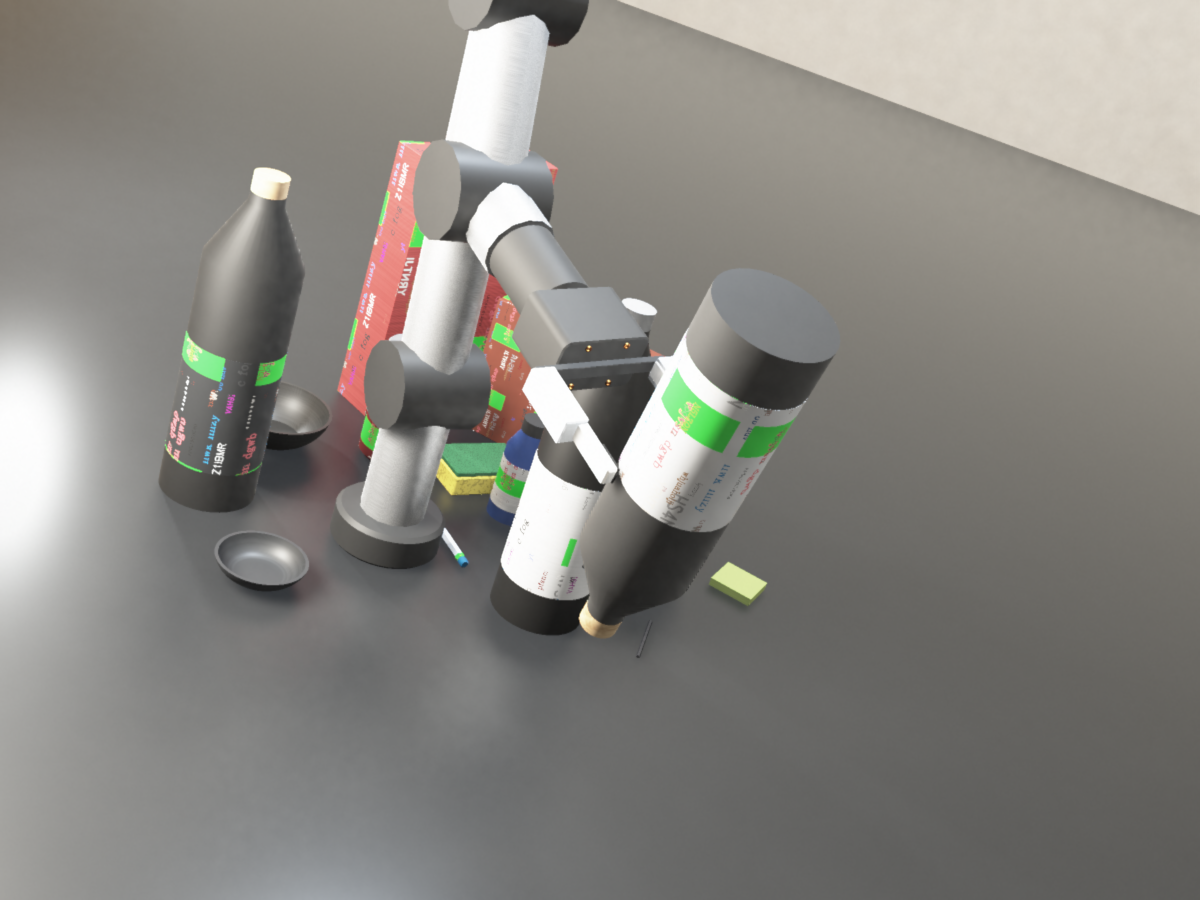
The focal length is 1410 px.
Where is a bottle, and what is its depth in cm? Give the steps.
Pixel: (234, 353)
Endpoints: (204, 511), (272, 169)
Size in pixels = sqrt((272 - 204)^2 + (511 - 169)^2) = 349 px
Physical size: about 31.8 cm
Depth = focal length * physical size / size in pixels = 1410 * 31.8 / 349 = 128.5 cm
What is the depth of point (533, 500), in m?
1.227
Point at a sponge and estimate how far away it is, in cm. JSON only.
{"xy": [470, 467], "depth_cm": 144.0}
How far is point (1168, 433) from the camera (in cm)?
233.5
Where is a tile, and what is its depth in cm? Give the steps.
Pixel: (738, 584)
Endpoints: (717, 572), (758, 595)
Size in pixels = sqrt((758 - 717)^2 + (595 - 572)^2) = 47 px
Physical size: about 4.8 cm
Depth = focal length * physical size / size in pixels = 1410 * 4.8 / 47 = 144.0 cm
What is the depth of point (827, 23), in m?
4.359
